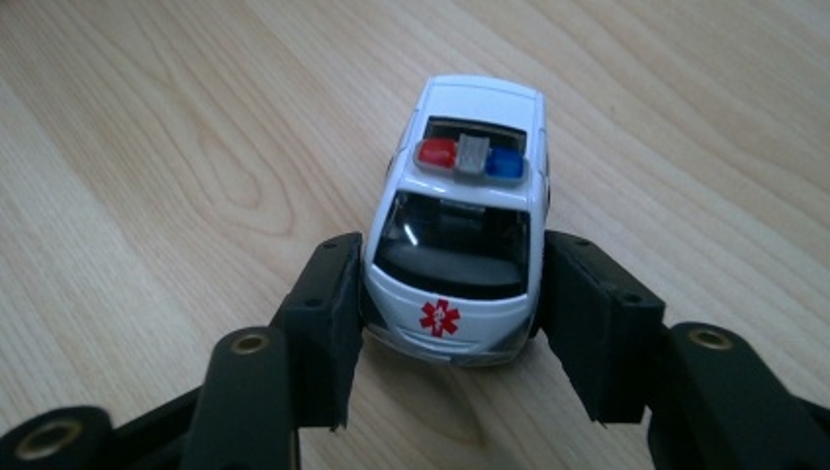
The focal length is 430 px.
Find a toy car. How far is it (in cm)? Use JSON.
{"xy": [457, 235], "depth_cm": 8.2}
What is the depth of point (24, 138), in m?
0.130
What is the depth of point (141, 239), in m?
0.121
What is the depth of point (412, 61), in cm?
14.3
